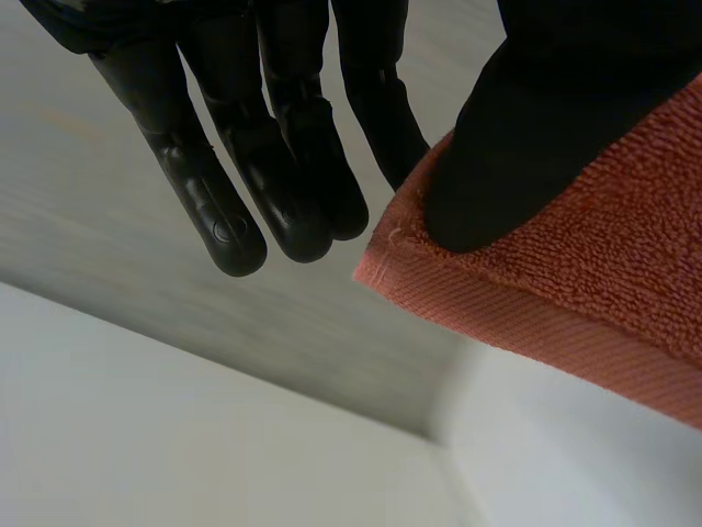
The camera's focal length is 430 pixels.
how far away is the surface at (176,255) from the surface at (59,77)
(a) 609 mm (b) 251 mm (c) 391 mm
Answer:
(b)
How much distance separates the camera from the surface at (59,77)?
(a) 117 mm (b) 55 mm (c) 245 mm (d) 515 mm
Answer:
(d)
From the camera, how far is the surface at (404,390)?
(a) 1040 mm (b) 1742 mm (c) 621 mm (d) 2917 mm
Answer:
(c)
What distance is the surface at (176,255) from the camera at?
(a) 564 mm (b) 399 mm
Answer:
(a)
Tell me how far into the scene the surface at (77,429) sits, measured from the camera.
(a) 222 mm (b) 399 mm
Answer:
(b)
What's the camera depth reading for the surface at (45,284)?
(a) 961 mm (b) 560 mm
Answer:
(b)
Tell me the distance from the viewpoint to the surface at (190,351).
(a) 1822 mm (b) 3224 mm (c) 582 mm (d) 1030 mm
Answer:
(c)
